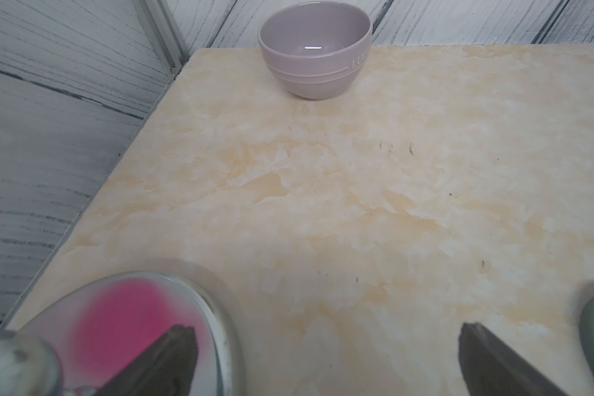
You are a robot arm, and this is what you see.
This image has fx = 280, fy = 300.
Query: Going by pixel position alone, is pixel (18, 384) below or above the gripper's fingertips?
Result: Below
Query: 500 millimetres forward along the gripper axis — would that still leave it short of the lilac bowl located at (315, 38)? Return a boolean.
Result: False
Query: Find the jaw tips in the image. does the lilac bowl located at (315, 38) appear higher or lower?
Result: Higher
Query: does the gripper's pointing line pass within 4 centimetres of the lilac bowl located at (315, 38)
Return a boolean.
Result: False
